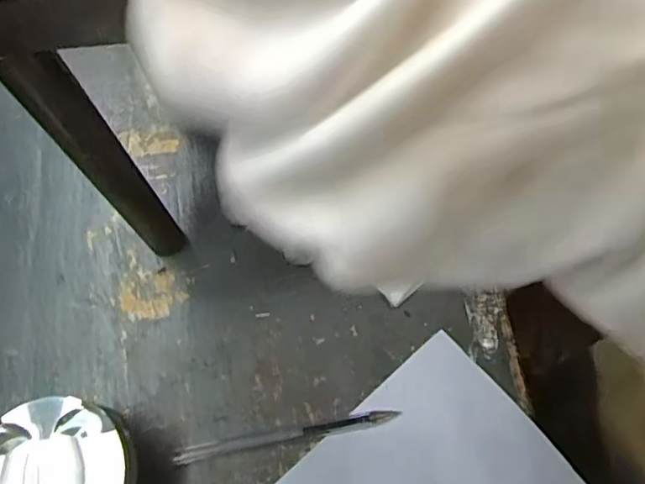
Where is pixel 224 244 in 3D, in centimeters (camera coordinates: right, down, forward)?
(-6.6, 0.2, 38.2)

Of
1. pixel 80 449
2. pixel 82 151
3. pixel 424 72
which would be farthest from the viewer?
pixel 82 151

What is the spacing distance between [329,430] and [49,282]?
20.8 centimetres

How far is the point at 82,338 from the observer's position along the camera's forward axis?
361 millimetres

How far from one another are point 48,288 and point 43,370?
0.180 ft

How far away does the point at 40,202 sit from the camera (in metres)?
0.397

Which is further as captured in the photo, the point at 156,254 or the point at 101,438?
the point at 156,254

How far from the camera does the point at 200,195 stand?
1.303 ft

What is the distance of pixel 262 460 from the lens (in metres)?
0.334

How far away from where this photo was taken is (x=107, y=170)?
0.383m

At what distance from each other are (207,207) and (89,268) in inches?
3.46

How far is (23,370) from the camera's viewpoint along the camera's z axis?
1.145 feet

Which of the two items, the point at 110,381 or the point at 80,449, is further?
the point at 110,381

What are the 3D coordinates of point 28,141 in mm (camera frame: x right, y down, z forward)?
(-214, -73, 412)

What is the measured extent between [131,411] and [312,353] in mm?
115

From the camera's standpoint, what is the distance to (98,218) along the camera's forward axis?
392 millimetres

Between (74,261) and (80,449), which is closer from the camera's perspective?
(80,449)

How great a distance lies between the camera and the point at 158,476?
1.084 ft

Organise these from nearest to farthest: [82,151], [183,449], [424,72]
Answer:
1. [424,72]
2. [183,449]
3. [82,151]

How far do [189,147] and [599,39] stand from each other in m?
0.364

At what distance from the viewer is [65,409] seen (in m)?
0.296

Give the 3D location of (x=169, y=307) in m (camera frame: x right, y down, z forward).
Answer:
(-0.100, 0.043, 0.368)

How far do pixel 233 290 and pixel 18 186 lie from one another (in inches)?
6.91
